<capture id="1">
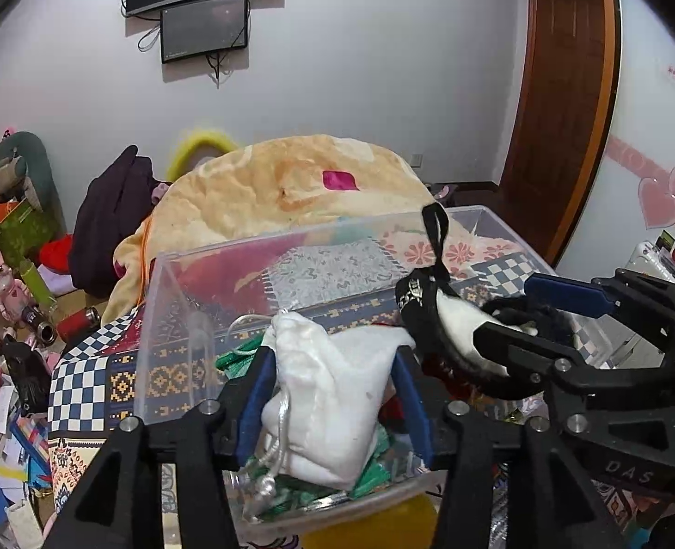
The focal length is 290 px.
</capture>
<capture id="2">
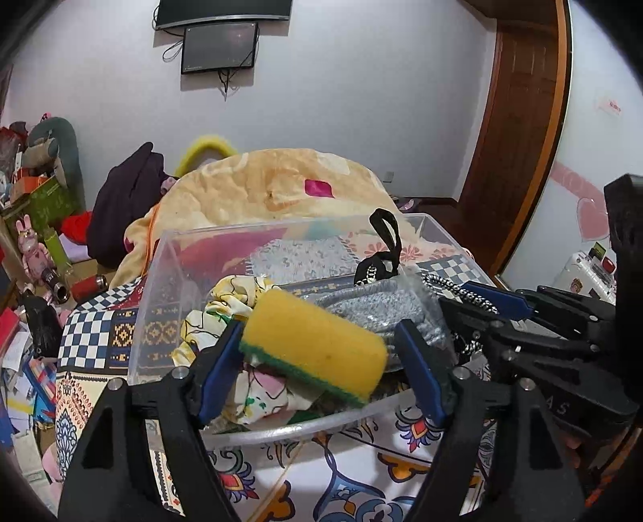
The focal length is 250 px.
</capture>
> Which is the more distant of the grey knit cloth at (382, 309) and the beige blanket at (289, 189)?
It would be the beige blanket.
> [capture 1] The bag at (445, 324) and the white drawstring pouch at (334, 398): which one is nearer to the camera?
It looks like the white drawstring pouch is nearer.
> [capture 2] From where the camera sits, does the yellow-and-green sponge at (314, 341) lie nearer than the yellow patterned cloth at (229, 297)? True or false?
true
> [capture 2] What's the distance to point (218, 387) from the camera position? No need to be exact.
It's about 7 centimetres away.
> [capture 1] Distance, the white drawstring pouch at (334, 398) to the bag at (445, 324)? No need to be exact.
Roughly 8 centimetres in a straight line.
